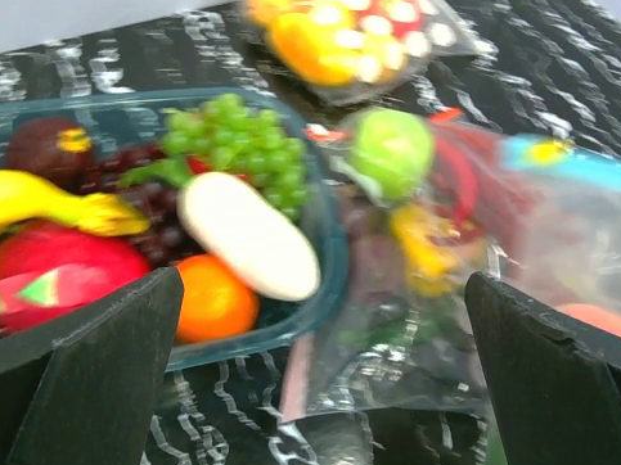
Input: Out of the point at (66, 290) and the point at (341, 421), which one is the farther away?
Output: the point at (341, 421)
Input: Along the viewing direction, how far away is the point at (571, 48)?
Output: 697 mm
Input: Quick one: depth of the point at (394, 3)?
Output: 570 mm
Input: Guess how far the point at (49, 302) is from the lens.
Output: 342 mm
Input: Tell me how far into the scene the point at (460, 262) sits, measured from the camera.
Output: 407 mm
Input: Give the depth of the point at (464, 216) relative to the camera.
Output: 421 mm
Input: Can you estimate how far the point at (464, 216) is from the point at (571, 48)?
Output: 448 mm
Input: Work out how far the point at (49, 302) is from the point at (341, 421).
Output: 237 mm
